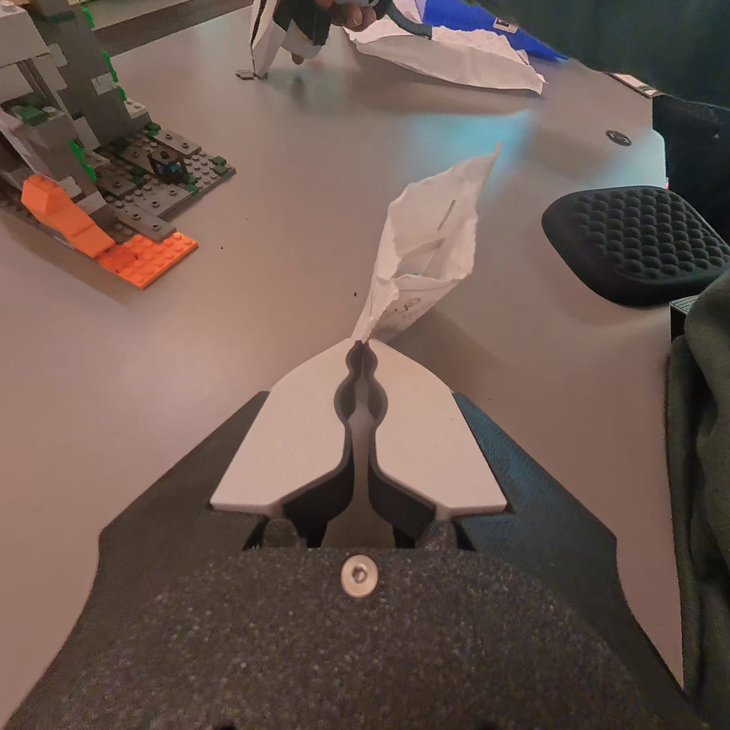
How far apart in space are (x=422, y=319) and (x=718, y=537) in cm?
19.3

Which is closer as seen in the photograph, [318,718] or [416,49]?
[318,718]

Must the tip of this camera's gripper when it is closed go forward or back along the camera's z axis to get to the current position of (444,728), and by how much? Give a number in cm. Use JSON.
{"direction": "back", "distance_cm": 10.8}

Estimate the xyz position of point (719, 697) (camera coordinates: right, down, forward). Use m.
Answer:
(0.156, 0.146, 0.135)

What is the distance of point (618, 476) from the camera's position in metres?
0.184

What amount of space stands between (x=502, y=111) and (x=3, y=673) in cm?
58.6

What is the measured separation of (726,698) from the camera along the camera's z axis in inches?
5.23

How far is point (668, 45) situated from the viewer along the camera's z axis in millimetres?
254

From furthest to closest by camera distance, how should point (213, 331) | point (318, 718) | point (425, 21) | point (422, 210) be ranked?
point (425, 21) > point (213, 331) > point (422, 210) > point (318, 718)

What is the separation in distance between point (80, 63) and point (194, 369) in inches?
8.53

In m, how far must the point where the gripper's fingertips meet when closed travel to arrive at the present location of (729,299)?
0.238

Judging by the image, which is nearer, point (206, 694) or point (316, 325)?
point (206, 694)

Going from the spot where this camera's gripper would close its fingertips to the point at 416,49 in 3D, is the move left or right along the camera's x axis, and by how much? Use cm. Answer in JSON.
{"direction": "right", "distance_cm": 6.1}

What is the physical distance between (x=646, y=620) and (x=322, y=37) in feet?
1.647

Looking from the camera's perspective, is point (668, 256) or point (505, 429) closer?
point (505, 429)

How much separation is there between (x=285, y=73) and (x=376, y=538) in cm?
45.4

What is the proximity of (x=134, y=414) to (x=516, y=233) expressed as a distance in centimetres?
31.5

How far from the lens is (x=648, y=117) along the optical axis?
45.1cm

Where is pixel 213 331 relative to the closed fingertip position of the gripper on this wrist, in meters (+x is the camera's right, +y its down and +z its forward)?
(-0.090, -0.011, 0.041)

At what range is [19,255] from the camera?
0.185 meters

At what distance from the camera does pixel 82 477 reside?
14.0 centimetres

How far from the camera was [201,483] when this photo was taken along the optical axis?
67 mm

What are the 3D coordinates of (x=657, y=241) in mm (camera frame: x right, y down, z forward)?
(259, -109, 271)

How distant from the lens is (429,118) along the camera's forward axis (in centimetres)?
34.3

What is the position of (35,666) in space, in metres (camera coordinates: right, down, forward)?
(-0.121, 0.110, 0.112)

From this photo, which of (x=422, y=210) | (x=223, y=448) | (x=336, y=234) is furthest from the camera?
(x=336, y=234)

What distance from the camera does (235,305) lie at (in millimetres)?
195
